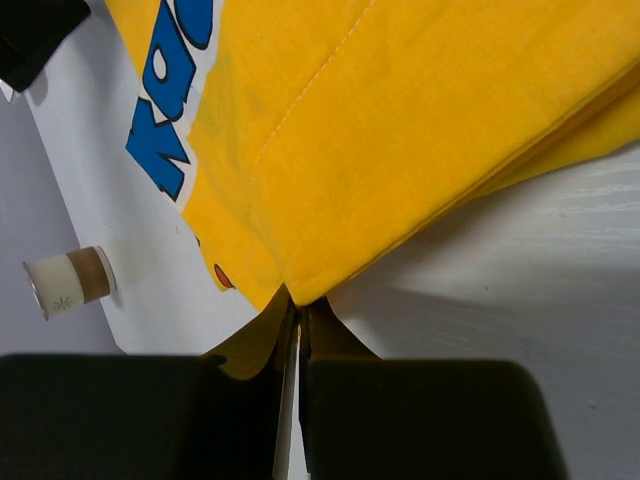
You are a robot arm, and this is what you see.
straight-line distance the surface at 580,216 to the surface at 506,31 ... 0.044 m
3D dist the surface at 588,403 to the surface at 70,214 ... 0.699 m
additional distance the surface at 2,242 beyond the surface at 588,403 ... 0.507 m
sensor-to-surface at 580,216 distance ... 0.088 m
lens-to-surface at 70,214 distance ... 0.614 m
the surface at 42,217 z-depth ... 0.639 m
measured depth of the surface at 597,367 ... 0.095 m
